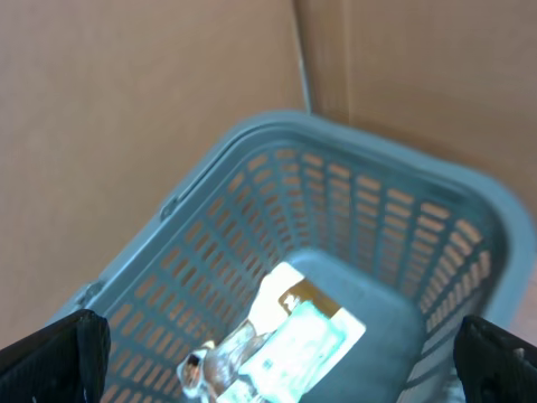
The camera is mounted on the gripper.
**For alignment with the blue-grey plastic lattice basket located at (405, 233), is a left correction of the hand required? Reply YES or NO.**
NO

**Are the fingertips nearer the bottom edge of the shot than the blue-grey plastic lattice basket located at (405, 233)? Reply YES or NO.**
YES

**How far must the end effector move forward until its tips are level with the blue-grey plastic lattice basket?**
Approx. 269 mm

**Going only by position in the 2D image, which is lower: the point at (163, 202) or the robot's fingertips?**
The robot's fingertips

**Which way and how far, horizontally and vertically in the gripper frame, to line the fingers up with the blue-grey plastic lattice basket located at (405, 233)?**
Right 138 mm, down 132 mm

